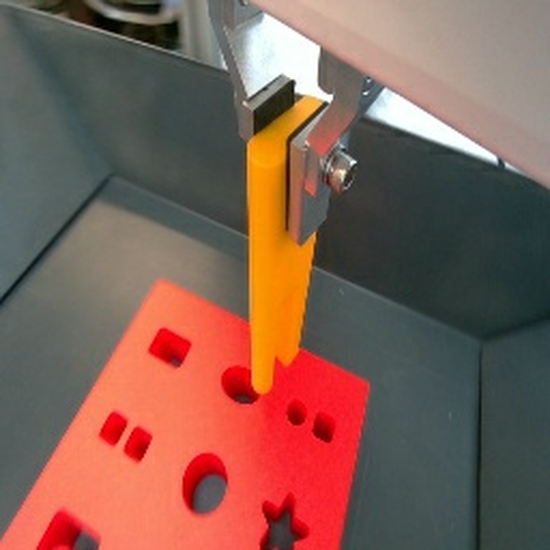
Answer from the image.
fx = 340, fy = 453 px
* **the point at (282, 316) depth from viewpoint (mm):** 199
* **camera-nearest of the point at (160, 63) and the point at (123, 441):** point at (123, 441)
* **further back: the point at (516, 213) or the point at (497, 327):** point at (497, 327)
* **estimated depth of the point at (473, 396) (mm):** 360
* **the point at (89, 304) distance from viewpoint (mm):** 398
